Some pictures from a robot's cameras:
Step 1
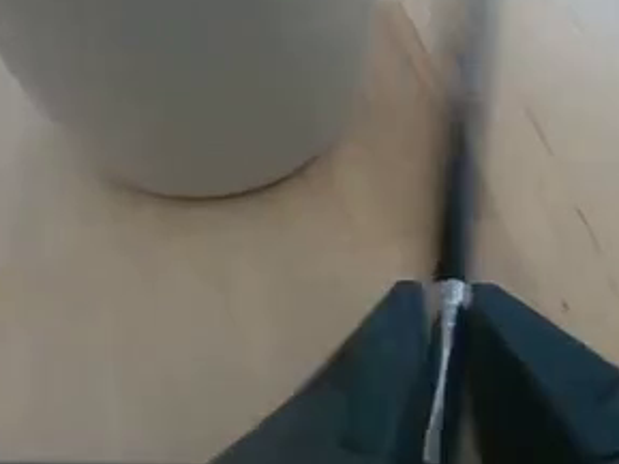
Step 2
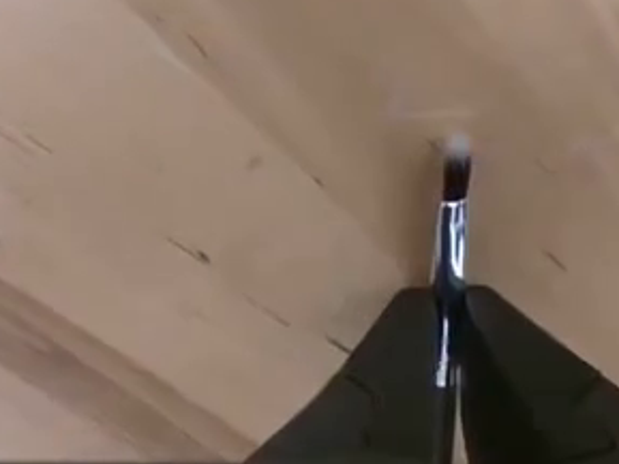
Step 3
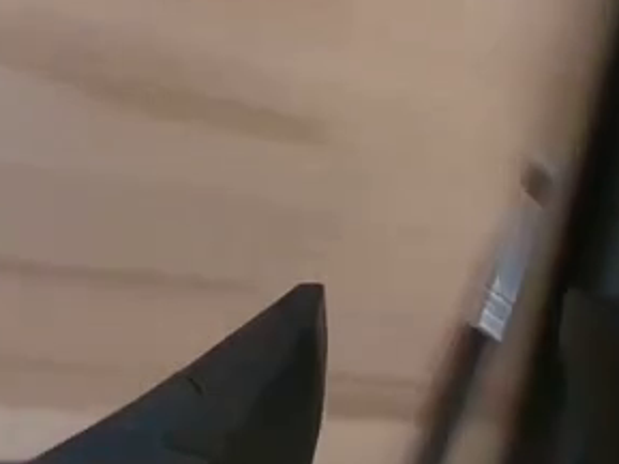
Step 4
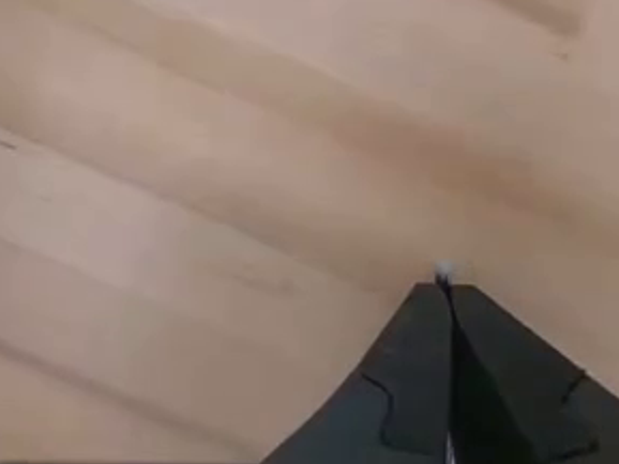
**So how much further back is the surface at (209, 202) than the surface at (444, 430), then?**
About 5.5 centimetres.

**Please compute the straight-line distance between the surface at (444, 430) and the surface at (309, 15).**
Straight line: 7.2 centimetres.

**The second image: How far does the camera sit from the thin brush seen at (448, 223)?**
About 9.9 centimetres.

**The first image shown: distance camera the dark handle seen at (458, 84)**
I'd say 12.9 centimetres.

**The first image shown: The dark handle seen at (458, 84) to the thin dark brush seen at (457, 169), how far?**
That's roughly 2.3 centimetres.

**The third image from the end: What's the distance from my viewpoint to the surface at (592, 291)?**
It's about 10.2 centimetres away.

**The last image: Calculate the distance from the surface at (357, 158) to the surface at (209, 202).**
Somewhere around 2.6 centimetres.

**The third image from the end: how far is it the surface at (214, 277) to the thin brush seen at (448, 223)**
Estimated: 3.5 centimetres.

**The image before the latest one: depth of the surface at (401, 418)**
It's about 15.1 centimetres away.

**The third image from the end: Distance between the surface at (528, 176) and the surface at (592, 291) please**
Close to 2.2 centimetres.

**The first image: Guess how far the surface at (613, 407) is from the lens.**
Around 6.4 centimetres.

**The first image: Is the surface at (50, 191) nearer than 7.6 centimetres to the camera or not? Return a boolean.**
false

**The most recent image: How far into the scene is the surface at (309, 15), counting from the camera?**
Around 11.0 centimetres.

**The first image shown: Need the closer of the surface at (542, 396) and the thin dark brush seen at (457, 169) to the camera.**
The surface at (542, 396) is nearer.

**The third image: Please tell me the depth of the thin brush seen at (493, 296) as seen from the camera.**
Estimated at 14.8 centimetres.

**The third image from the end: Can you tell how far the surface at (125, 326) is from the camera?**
It's about 10.6 centimetres away.

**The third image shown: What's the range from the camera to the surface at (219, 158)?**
It's 13.2 centimetres away.

